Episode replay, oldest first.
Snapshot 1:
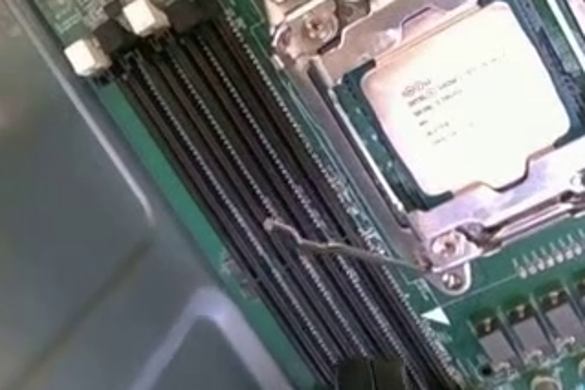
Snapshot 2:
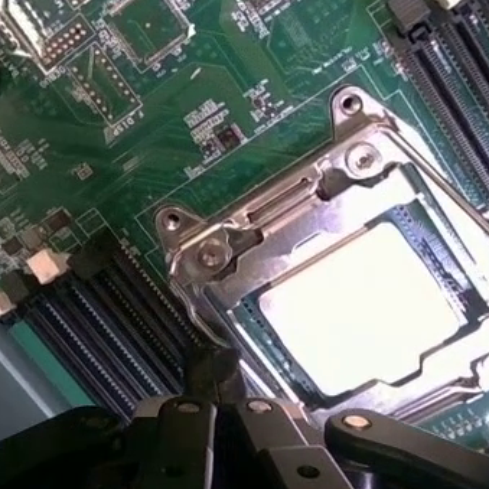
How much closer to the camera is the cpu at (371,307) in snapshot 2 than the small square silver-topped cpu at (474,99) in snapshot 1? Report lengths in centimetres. 3.1
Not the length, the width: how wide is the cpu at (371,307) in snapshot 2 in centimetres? 4.2
